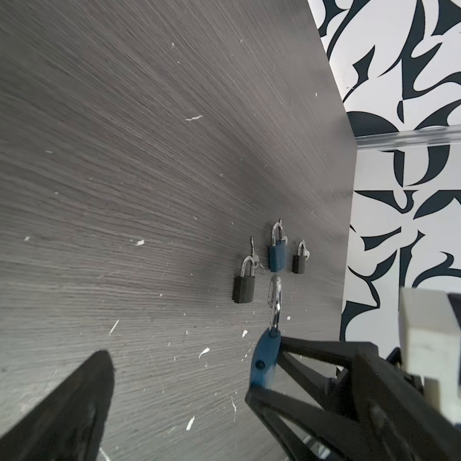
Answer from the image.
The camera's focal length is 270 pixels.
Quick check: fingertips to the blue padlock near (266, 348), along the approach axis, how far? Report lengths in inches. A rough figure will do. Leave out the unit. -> 3
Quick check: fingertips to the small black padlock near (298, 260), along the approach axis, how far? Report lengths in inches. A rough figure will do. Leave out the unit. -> 12
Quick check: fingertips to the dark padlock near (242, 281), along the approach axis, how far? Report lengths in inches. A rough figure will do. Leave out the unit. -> 7
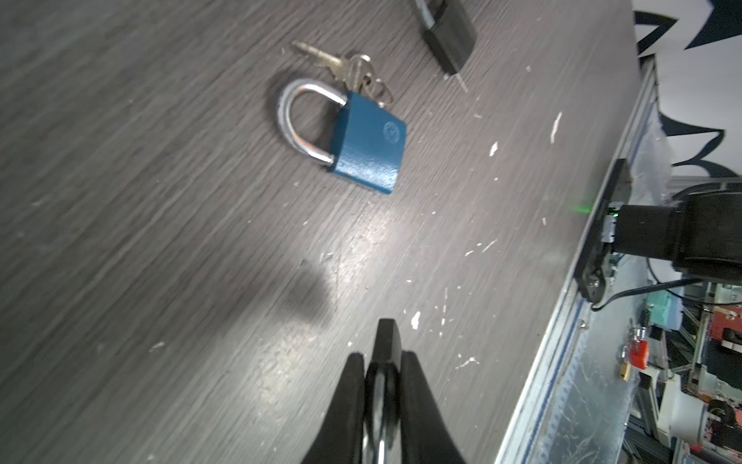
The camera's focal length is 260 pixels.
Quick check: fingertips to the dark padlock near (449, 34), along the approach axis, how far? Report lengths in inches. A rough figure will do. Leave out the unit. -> 5
